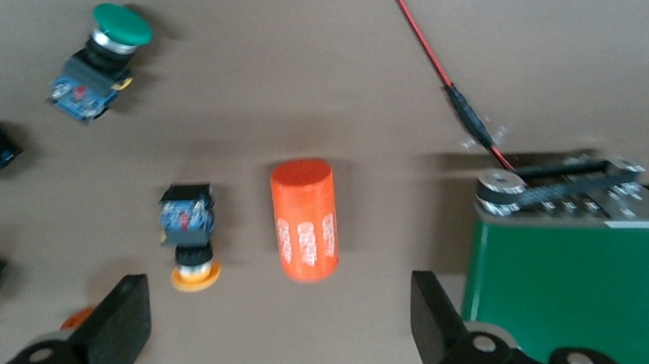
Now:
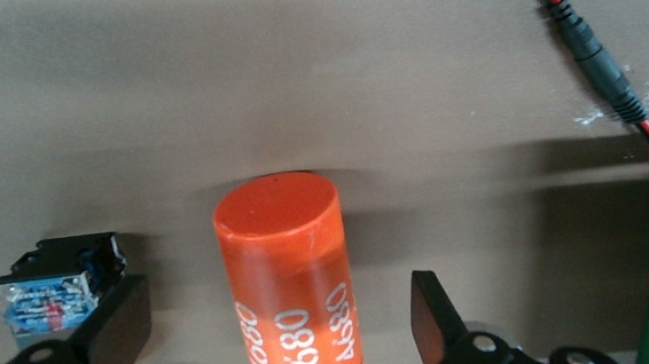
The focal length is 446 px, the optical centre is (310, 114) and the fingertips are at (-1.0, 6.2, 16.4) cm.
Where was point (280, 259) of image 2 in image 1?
[302, 199]
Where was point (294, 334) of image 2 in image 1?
[305, 237]
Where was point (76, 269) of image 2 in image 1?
[198, 197]
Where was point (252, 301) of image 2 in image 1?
[287, 218]
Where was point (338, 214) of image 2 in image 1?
[332, 181]
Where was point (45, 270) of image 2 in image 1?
[182, 196]
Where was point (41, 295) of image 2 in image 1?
[180, 210]
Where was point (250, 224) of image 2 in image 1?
[289, 182]
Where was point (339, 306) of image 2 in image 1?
[329, 227]
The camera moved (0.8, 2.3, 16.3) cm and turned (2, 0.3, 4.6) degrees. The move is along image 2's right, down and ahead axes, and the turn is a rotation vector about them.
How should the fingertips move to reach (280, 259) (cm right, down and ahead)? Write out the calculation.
Same point in image 1: (302, 199)
Lens distortion: small
With the camera's turn undone = (302, 199) rotated by (-2, -0.3, -4.6) degrees = (307, 216)
Parallax in y = 216 − 259 = -43 px
Pixels from centre = 216 − 114 = 102 px
Depth = (focal length × move down − pixels from centre × move ahead) / parallax = (446 × 2.3 − 102 × 16.3) / (-43) = (1025.8 − 1662.6) / (-43) = -636.8 / (-43) = 14.8 cm
Right of the camera = (x − centre x) × depth / focal length = (280 − 310) × 14.8 / 446 = -1.0 cm
Down from the camera = (y − centre y) × depth / focal length = (259 − 114) × 14.8 / 446 = 4.8 cm
From the fingertips = (right, down, depth) − fingertips = (-1.0, 4.8, 14.8) − (-1.0, 6.2, 16.4) = (0.0, -1.4, -1.6) cm
Between the fingers? maybe
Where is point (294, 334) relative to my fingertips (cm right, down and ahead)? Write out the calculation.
Same point in image 1: (305, 237)
Lens distortion: small
With the camera's turn undone = (305, 237) rotated by (-2, -0.3, -4.6) degrees = (313, 254)
Parallax in y = 254 − 334 = -80 px
Pixels from centre = 254 − 114 = 140 px
Depth = (focal length × move down − pixels from centre × move ahead) / parallax = (446 × 2.3 − 140 × 16.3) / (-80) = (1025.8 − 2282) / (-80) = -1256.2 / (-80) = 15.7 cm
Right of the camera = (x − centre x) × depth / focal length = (294 − 310) × 15.7 / 446 = -0.6 cm
Down from the camera = (y − centre y) × depth / focal length = (334 − 114) × 15.7 / 446 = 7.7 cm
From the fingertips = (right, down, depth) − fingertips = (-0.6, 7.7, 15.7) − (-1.0, 6.2, 16.4) = (0.4, 1.5, -0.7) cm
Between the fingers? maybe
